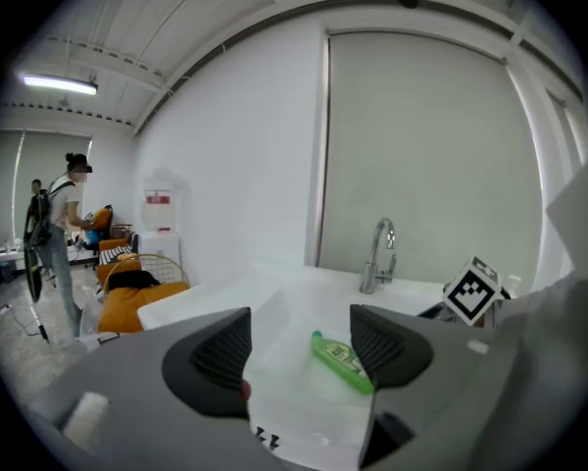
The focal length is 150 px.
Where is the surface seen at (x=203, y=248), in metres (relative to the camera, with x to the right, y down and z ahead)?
(-0.601, 0.087, 0.896)

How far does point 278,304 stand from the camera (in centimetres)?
45.9

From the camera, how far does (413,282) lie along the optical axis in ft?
1.465

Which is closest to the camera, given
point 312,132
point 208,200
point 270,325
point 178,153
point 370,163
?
point 270,325

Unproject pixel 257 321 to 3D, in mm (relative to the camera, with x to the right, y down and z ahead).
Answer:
(-97, 223, 347)

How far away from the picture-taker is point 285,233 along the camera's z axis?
0.633m

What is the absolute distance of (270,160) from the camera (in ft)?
2.096

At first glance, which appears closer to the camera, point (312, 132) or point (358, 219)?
point (312, 132)

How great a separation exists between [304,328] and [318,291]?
0.440 feet

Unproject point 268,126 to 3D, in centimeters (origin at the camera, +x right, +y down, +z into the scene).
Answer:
(-13.3, -54.4, 63.3)

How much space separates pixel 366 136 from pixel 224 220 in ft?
2.833

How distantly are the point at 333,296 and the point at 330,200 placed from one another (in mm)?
452

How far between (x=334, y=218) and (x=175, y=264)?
1141 millimetres

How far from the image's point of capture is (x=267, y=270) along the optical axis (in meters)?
0.624

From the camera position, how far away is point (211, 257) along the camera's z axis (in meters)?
0.864

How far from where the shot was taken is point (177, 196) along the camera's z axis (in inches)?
38.85

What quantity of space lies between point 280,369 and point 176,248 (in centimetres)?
114.9

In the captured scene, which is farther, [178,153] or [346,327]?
[178,153]

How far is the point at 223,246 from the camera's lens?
31.62 inches

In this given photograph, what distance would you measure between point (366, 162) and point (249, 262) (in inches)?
29.88

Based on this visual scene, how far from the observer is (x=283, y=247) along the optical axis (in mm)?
642

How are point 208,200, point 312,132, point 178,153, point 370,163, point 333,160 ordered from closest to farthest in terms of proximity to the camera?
point 312,132 → point 370,163 → point 333,160 → point 208,200 → point 178,153

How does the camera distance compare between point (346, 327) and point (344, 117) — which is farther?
point (344, 117)
